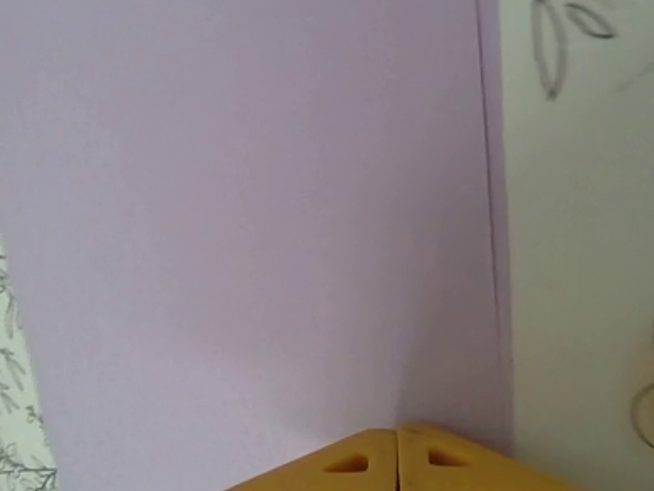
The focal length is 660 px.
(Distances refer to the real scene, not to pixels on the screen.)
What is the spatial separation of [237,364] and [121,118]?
4.3cm

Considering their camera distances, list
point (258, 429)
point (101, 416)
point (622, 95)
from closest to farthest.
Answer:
1. point (622, 95)
2. point (258, 429)
3. point (101, 416)

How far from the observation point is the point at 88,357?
13.3 cm

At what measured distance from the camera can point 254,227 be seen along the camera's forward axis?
97 millimetres

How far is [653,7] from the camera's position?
59 millimetres

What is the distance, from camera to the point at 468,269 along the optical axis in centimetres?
7.9

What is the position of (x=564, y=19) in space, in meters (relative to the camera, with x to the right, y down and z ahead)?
(0.024, -0.023, 0.064)

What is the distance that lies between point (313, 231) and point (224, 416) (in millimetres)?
41

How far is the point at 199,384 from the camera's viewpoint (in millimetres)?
115

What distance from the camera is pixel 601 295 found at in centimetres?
7.1

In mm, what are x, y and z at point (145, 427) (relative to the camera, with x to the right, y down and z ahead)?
(-34, 34, 129)

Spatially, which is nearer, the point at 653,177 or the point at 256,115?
the point at 653,177

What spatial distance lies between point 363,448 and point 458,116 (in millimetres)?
43

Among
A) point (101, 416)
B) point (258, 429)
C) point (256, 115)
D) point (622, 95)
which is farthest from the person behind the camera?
point (101, 416)

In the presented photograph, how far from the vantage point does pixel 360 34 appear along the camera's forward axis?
0.08 metres

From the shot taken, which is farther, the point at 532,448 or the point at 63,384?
the point at 63,384

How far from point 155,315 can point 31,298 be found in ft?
0.12

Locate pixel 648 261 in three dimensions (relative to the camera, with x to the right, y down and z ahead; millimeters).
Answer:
(34, 2, 67)

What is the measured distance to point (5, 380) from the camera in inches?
6.10

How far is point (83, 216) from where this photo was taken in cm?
11.9

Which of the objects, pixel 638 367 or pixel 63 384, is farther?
pixel 63 384

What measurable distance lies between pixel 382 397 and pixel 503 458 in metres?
0.02

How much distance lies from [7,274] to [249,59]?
8.1 centimetres
